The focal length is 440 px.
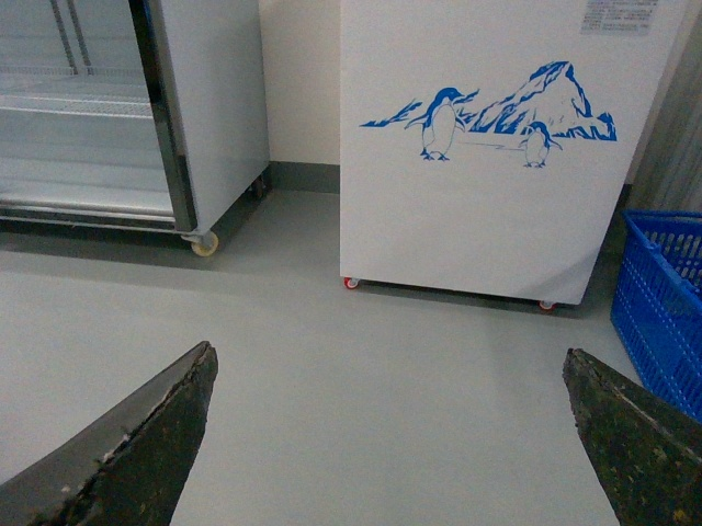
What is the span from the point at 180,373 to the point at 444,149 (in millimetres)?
736

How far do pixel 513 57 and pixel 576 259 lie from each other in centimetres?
38.6

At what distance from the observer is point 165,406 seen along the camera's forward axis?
0.252 feet

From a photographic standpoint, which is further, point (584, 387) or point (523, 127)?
point (523, 127)

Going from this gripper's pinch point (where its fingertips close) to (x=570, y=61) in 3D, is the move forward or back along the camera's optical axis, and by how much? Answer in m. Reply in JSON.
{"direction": "forward", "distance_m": 0.544}

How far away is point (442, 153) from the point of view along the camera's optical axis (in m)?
0.761

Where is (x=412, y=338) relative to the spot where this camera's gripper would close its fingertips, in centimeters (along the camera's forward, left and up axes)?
(76.5, -11.4, -11.5)

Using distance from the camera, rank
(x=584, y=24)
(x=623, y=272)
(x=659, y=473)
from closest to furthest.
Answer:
(x=659, y=473) < (x=584, y=24) < (x=623, y=272)

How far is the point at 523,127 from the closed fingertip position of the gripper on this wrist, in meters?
0.712

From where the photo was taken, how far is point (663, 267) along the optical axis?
2.265ft

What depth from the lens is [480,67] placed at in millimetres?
673

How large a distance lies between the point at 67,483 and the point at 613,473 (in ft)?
0.305

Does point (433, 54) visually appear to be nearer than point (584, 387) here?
No

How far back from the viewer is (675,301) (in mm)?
690

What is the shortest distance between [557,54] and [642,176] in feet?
1.934

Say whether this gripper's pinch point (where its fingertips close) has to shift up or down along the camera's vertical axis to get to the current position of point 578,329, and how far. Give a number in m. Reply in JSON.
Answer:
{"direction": "down", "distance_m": 0.103}

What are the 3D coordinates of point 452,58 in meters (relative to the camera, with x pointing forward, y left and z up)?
(0.675, -0.158, 0.327)

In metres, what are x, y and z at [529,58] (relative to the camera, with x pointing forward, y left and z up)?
(0.653, -0.269, 0.317)

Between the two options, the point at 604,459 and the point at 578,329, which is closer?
the point at 604,459

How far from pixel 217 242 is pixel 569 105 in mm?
840

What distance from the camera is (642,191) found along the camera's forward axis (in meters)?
1.059

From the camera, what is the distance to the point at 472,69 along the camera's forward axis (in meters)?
0.678

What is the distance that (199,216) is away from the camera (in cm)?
93.2

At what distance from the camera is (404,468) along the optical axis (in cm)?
63.0

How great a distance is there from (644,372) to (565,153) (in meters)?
0.409

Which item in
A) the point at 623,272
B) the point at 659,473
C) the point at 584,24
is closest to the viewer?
the point at 659,473

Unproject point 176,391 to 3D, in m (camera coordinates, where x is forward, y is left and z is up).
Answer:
(0.080, 0.032, -0.023)
